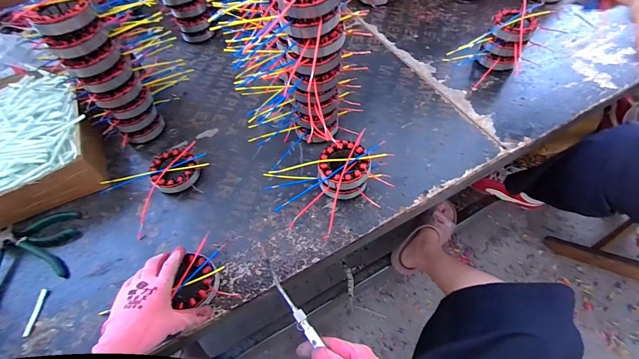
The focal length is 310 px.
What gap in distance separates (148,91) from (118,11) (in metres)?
0.140

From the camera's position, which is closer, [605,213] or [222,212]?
[222,212]

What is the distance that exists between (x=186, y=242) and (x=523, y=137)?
649 mm

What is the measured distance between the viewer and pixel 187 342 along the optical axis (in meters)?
0.484

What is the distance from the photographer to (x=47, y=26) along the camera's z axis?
46.2 centimetres

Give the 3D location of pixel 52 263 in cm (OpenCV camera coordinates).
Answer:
(-45.1, 14.1, 52.9)

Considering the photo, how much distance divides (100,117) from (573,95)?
3.132 ft

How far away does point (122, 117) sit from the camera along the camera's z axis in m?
0.610

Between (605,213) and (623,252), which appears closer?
(605,213)

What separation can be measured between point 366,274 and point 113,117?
712 millimetres

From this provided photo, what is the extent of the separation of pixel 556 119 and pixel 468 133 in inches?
6.91

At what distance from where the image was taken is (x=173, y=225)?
1.826 ft

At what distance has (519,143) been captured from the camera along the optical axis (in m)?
0.588

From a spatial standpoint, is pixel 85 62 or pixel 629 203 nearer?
pixel 85 62

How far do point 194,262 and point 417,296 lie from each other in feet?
2.483

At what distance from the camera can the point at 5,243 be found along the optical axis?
531 mm

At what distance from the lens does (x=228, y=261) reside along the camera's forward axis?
1.674ft

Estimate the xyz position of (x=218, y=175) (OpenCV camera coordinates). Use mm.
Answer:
(-193, -8, 595)

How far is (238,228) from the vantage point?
0.546 m

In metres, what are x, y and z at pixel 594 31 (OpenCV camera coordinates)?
(0.668, -0.360, 0.761)

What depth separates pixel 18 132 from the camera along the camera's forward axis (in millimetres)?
559

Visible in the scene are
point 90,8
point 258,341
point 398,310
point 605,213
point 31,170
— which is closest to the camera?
point 90,8

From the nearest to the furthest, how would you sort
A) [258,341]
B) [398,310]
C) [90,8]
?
1. [90,8]
2. [258,341]
3. [398,310]
